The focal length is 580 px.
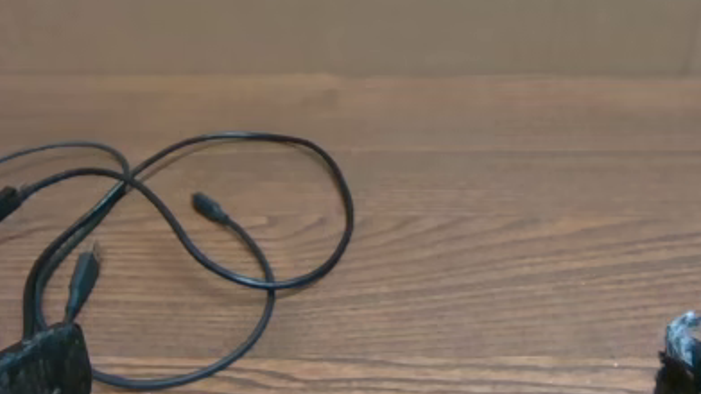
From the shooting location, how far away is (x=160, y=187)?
1.463 feet

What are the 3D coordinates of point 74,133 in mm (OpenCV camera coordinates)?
(-243, -57, 523)

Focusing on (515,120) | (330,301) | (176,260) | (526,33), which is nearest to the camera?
(330,301)

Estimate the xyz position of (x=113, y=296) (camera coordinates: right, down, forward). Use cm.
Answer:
(-13.7, 5.7, 35.1)

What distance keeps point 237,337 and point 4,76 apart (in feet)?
1.624

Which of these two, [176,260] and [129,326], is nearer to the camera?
[129,326]

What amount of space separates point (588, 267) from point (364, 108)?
0.266 metres

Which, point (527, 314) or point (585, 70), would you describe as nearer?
point (527, 314)

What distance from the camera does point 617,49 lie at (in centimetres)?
58.1

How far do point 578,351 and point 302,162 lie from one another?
0.829 ft

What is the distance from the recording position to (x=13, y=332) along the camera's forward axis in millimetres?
330

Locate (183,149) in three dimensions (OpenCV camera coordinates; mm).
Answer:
(-138, -40, 491)

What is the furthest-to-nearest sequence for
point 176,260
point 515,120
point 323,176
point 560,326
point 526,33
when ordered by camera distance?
point 526,33, point 515,120, point 323,176, point 176,260, point 560,326

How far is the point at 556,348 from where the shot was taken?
0.997 feet

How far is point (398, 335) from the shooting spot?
316 millimetres

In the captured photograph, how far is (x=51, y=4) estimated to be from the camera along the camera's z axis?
59.7cm

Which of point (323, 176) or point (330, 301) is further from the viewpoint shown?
point (323, 176)

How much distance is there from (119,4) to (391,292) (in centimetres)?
43.8

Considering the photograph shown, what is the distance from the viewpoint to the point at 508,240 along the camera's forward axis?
377 millimetres

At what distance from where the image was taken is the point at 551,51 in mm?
587

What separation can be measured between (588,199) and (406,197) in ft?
0.431

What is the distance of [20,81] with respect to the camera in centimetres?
62.6

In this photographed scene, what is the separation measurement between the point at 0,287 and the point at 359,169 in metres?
0.246
